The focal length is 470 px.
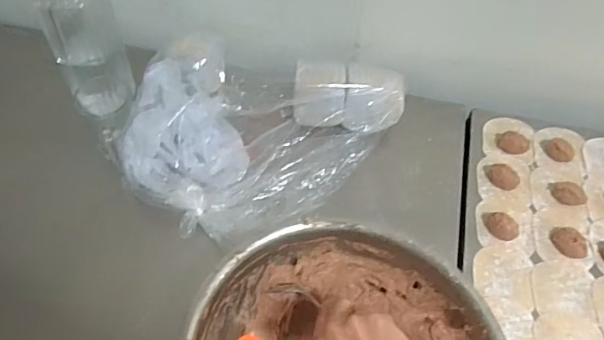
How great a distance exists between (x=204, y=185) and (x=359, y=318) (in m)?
0.297

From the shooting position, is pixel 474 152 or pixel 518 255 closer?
pixel 518 255

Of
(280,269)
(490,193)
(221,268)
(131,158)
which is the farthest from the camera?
(490,193)

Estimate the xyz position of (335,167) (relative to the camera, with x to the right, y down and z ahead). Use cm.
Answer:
(4.5, -0.3, 66.1)

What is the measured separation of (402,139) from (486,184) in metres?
0.132

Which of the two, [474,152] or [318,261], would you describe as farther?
[474,152]

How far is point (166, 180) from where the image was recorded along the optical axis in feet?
2.036

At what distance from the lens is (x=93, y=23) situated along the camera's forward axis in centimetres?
61.7

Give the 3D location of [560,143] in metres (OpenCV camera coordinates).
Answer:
(0.357, -0.035, 0.696)

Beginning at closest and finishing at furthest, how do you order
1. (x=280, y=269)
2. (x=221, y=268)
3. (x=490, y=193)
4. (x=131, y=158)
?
(x=221, y=268) → (x=280, y=269) → (x=131, y=158) → (x=490, y=193)

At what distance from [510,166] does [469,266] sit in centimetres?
17.2

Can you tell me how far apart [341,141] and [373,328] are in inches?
12.76

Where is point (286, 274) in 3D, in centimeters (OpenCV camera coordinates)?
(-1.8, 11.6, 52.5)

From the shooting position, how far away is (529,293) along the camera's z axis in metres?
0.591

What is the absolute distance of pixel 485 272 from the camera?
60.0 centimetres

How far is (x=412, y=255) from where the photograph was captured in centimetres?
49.4

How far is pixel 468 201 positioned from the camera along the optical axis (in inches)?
26.27

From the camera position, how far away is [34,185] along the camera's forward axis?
1.048 m

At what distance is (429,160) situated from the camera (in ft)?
2.351

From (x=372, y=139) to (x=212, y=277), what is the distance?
317 mm

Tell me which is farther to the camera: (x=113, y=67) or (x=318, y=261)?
(x=113, y=67)

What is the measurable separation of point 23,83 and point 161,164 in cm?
61.3

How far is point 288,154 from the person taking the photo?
648 millimetres
